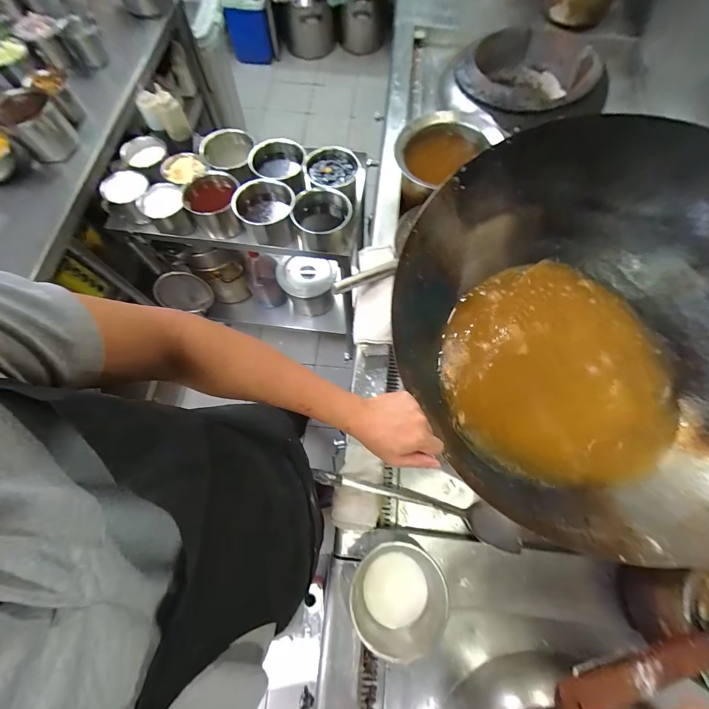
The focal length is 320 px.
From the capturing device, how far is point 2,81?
989 mm

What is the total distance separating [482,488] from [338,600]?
0.351m

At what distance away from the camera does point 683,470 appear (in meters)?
0.532

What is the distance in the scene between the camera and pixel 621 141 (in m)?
0.529

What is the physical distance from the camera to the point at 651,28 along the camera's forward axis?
1.078 metres

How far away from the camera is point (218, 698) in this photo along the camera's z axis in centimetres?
22.8

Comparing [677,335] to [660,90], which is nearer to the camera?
[677,335]

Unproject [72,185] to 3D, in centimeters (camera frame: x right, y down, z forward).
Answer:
(-83.5, -50.1, 94.3)

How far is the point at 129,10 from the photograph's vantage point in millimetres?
1121

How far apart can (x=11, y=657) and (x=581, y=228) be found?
867 mm

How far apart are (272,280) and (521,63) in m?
1.176

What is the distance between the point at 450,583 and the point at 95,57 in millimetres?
1797

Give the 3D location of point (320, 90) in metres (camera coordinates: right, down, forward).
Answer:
(-0.207, -1.616, 1.954)

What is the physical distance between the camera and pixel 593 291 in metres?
0.667

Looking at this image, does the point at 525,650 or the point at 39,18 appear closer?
the point at 525,650

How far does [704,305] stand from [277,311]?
1.293 metres

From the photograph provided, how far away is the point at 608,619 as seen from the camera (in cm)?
59.1

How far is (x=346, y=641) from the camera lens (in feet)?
1.864

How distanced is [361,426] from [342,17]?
7.745 feet

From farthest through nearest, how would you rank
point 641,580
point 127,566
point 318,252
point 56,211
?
point 56,211 → point 318,252 → point 641,580 → point 127,566

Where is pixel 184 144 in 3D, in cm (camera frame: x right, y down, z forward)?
(-50.9, -62.6, 95.2)

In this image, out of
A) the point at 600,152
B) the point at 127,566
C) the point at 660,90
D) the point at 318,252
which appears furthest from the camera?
the point at 660,90

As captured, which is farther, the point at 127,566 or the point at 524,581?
the point at 524,581
